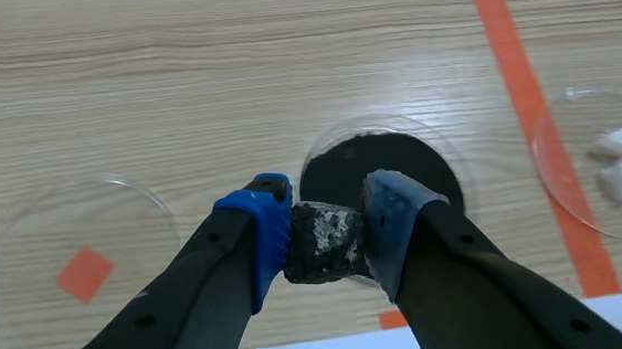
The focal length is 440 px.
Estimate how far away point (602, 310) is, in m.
0.207
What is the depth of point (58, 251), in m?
0.207
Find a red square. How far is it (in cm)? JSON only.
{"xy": [65, 276], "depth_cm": 20.3}
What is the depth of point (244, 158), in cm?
22.9
